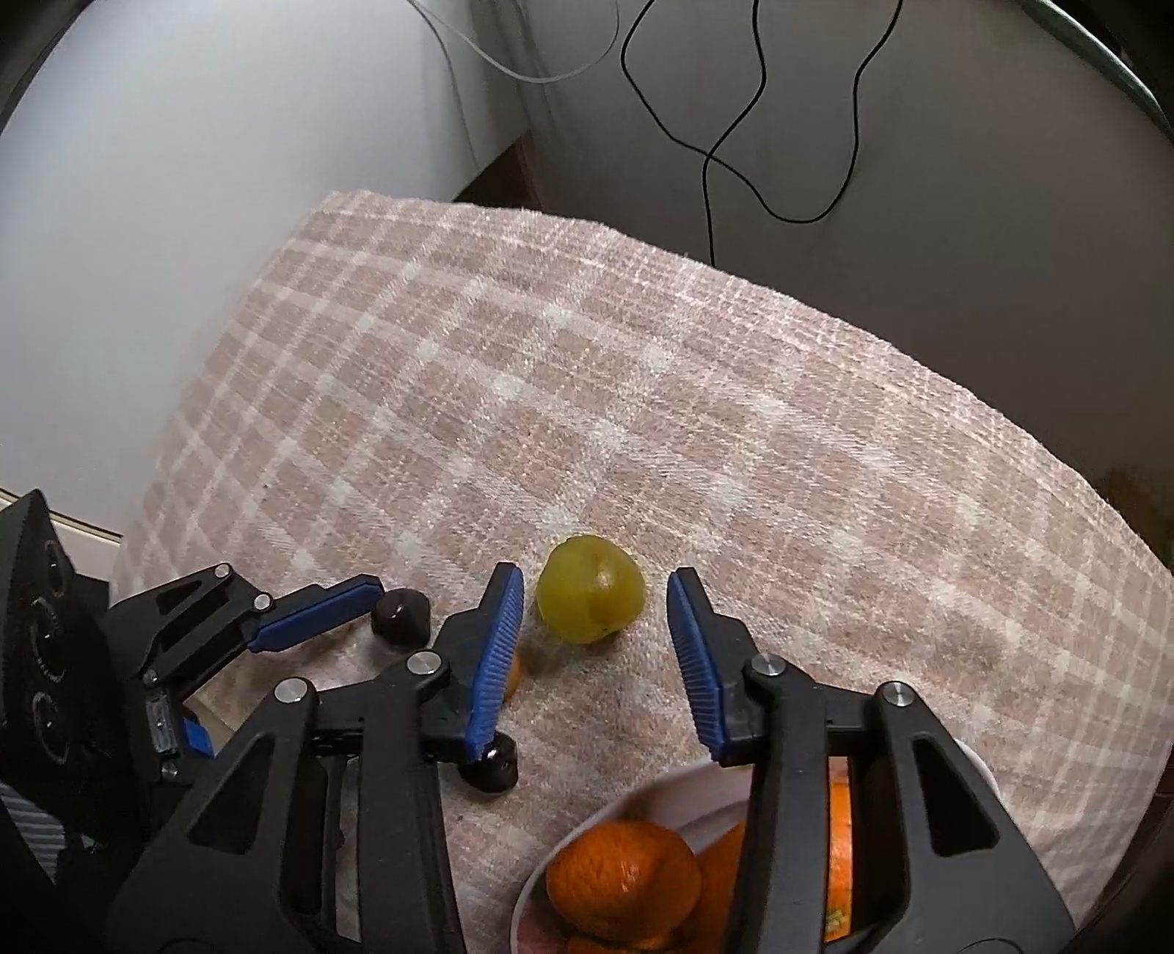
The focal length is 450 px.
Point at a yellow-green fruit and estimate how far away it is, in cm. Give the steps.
Location: (588, 584)
Endpoints: (539, 611), (636, 563)
Size in the image = sqrt((636 - 539)^2 + (611 - 563)^2) = 108 px
True size ≈ 3.3 cm
Depth = focal length * true size / size in the image = 450 * 3.3 / 108 = 13.8 cm
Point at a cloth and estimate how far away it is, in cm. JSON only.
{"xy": [430, 395], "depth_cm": 18.9}
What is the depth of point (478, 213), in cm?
22.5
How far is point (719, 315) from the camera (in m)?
0.181
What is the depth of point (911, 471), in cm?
14.7
